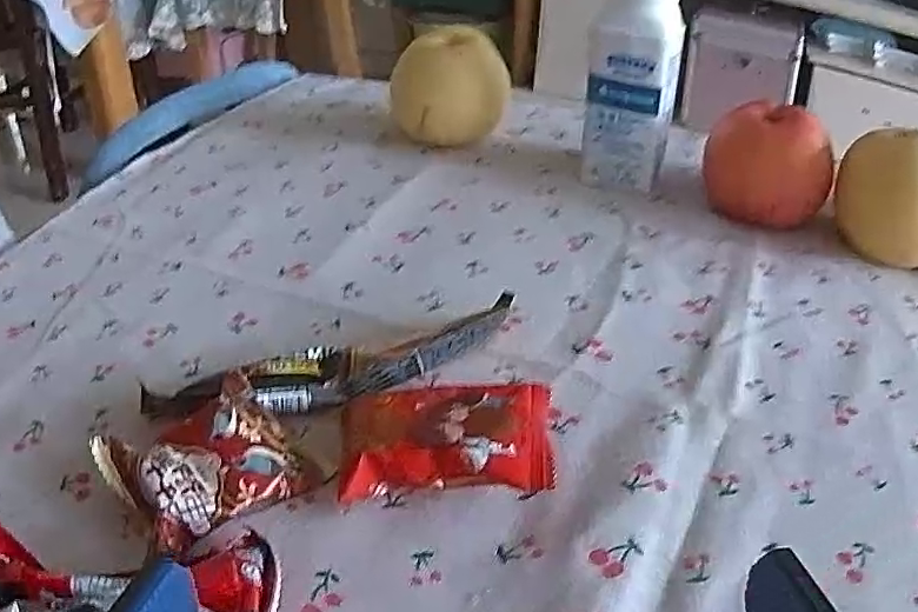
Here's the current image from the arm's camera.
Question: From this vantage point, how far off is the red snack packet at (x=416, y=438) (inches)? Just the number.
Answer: 9.3

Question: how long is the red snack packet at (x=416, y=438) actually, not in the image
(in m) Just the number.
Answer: 0.069

